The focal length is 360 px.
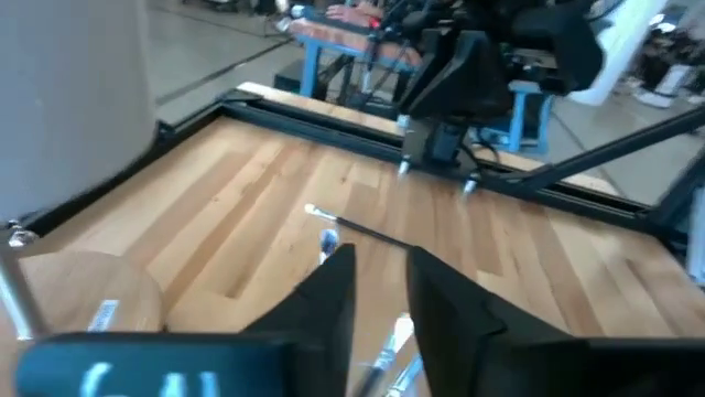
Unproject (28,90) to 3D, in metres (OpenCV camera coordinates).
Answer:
(-0.091, -0.031, 0.098)

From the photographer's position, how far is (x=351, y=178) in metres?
0.51

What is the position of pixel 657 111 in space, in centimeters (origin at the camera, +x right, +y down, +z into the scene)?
(347.5, -104.7, 406.1)

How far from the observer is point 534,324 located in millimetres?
63

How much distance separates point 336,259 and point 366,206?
363mm

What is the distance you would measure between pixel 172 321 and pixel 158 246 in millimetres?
88

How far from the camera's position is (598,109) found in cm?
388.2

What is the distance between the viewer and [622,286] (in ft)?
1.42

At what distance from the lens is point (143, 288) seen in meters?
0.25

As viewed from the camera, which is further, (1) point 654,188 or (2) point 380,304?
(1) point 654,188

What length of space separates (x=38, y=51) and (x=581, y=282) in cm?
49.9

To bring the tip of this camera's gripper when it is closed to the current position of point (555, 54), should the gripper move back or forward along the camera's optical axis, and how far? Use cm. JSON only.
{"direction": "forward", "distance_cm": 11.9}

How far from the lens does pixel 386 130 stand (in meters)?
0.65

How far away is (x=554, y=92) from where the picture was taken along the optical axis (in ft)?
0.86

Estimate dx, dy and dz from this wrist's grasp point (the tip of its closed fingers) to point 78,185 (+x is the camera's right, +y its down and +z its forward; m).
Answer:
(-0.105, -0.025, 0.012)

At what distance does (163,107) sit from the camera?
7.791 feet

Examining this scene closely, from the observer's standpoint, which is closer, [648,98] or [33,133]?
[33,133]

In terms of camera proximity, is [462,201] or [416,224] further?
[462,201]

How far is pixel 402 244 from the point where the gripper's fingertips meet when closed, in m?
0.30

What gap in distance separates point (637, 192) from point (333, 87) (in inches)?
83.80

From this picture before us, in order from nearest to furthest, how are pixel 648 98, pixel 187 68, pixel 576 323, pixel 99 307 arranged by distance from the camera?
pixel 99 307, pixel 576 323, pixel 187 68, pixel 648 98

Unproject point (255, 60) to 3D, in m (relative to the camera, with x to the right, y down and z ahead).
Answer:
(-0.965, -1.374, 3.422)

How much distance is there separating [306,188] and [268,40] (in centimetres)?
396.1

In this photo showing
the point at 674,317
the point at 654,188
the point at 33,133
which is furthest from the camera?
the point at 654,188

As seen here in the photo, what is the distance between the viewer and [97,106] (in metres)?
0.12

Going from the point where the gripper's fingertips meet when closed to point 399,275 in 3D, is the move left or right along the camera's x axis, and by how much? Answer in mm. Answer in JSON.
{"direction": "right", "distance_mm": 35}

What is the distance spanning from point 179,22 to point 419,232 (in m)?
4.87
